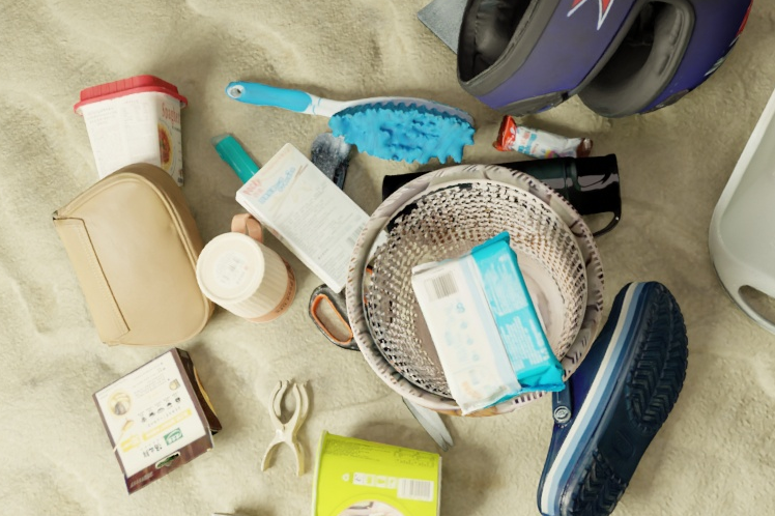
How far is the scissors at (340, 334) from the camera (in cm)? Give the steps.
Opposite edges: (315, 287), (444, 451)
Physical span parallel to the image plane ≈ 22.3 cm
Span in pixels = √((444 - 315)² + (451 - 287)²) = 209 px
Focal length ≈ 950 px
Depth = focal length · physical span / span in pixels = 950 · 22.3 / 209 = 101.4 cm
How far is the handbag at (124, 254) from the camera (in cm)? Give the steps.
Opposite edges: (108, 175), (177, 345)
Physical span parallel to the image plane ≈ 20.7 cm
Span in pixels = √((177 - 108)² + (345 - 175)²) = 183 px
Depth = focal length · physical span / span in pixels = 950 · 20.7 / 183 = 107.5 cm
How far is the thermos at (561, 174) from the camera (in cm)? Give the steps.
Opposite edges: (382, 198), (620, 185)
Physical span parallel to the image plane ≈ 25.2 cm
Span in pixels = √((620 - 382)² + (198 - 185)²) = 238 px
Depth = focal length · physical span / span in pixels = 950 · 25.2 / 238 = 100.6 cm
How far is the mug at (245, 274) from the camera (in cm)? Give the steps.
Opposite edges: (212, 239), (284, 311)
Physical span parallel to the image plane ≈ 11.3 cm
Span in pixels = √((284 - 212)² + (311 - 239)²) = 102 px
Depth = focal length · physical span / span in pixels = 950 · 11.3 / 102 = 105.2 cm
